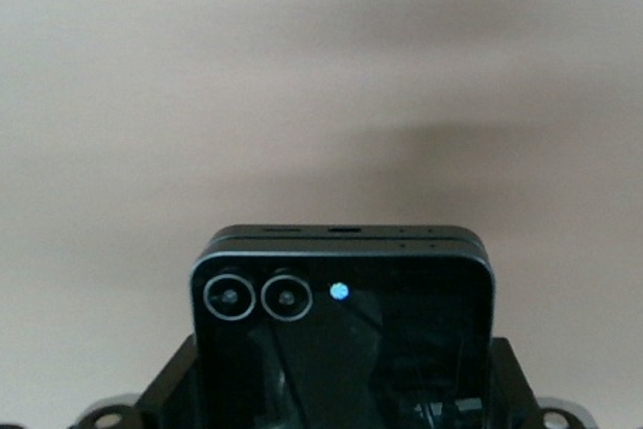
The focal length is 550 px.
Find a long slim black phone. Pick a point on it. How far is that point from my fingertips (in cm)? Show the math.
Where the fingertips would meet: pixel (348, 356), depth: about 16.4 cm
Long slim black phone: pixel (344, 335), depth: about 12.7 cm
Ahead = object depth - fingertip depth = 12.7 - 16.4 = -3.7 cm
Right of the fingertips: about 0.2 cm
Down from the fingertips: about -1.9 cm
Total distance = sqrt(ahead^2 + right^2 + down^2) = sqrt((-3.7)^2 + 0.2^2 + (-1.9)^2) = 4.2 cm
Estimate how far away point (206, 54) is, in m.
0.272
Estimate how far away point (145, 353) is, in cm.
35.5
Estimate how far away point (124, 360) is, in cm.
36.0
